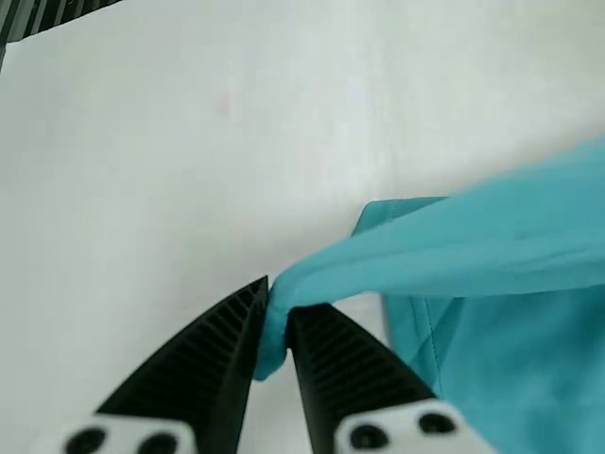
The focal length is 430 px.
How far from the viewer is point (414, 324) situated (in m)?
0.217

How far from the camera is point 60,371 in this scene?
29.9 centimetres

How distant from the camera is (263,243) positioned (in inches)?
10.51

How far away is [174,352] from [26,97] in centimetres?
43.8

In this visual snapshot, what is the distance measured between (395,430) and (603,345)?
0.162 m

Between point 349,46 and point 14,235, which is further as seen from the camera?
point 14,235

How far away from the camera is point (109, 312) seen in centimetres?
29.8

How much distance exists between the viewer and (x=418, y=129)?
255 mm

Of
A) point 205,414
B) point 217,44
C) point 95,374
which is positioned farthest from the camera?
point 217,44

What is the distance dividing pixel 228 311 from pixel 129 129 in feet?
0.929

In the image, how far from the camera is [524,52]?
0.251 metres

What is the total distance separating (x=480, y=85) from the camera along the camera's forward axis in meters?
0.252

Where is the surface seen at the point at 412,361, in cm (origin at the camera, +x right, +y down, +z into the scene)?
(5.5, 6.7, 21.2)

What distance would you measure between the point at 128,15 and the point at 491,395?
42.8 cm

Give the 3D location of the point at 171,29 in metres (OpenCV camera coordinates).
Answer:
(-0.114, -0.172, 0.373)

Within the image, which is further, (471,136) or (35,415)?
(35,415)

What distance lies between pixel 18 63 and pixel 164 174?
0.908 feet

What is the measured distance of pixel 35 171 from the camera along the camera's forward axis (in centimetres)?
38.3

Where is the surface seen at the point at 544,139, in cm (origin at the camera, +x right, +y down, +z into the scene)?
(12.9, -4.7, 22.8)

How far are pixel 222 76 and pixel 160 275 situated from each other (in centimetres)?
15.8

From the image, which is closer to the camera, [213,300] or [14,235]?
[213,300]

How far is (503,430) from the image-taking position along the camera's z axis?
19.1 cm

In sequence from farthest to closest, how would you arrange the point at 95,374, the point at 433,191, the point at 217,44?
the point at 217,44
the point at 95,374
the point at 433,191
